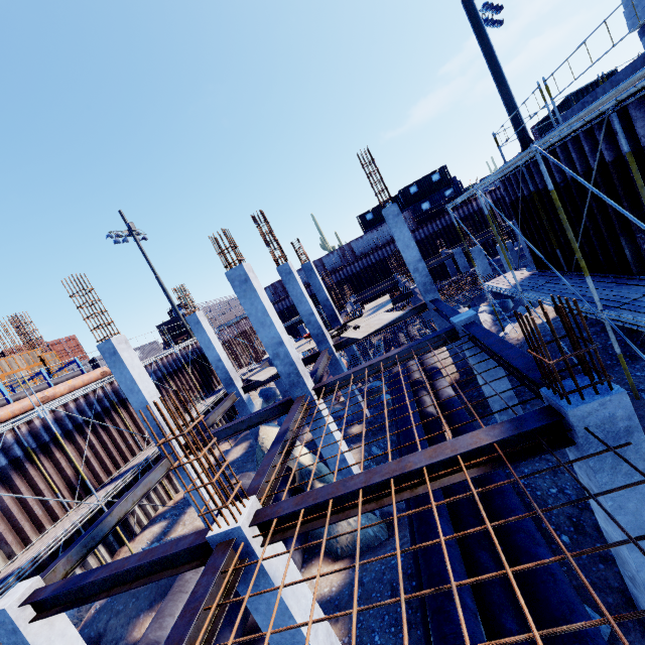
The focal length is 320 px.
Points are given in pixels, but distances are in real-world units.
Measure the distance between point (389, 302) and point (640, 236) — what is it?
10.8 meters

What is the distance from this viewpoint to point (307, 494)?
4.71m

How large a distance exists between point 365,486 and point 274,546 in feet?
6.54

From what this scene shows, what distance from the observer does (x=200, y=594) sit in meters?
3.87

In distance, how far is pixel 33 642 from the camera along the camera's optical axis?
18.9ft

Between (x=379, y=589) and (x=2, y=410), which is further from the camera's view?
(x=2, y=410)

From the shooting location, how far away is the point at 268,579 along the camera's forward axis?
4641 millimetres

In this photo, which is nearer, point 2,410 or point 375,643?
point 375,643

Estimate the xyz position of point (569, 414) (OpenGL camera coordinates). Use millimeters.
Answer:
(2739, -1021, -3570)

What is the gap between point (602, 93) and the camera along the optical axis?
8.30 m

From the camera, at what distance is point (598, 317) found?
24.3ft

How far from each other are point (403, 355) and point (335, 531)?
5.52 m

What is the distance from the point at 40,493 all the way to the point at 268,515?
12.2m

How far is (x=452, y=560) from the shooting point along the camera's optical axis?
5.00 metres

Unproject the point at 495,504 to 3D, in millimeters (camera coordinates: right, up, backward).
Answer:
(3354, -3530, -6258)

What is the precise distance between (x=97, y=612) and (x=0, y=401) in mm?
9538

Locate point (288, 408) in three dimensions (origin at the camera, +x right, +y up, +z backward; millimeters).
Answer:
(-1038, -2649, -9914)

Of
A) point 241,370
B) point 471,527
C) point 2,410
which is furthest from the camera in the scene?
point 241,370

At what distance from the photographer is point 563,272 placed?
10.9m

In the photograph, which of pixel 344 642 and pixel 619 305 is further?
pixel 619 305

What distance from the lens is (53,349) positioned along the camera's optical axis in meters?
25.8

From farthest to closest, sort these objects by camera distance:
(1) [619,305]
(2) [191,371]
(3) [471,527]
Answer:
(2) [191,371] > (1) [619,305] > (3) [471,527]

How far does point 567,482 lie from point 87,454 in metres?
16.8
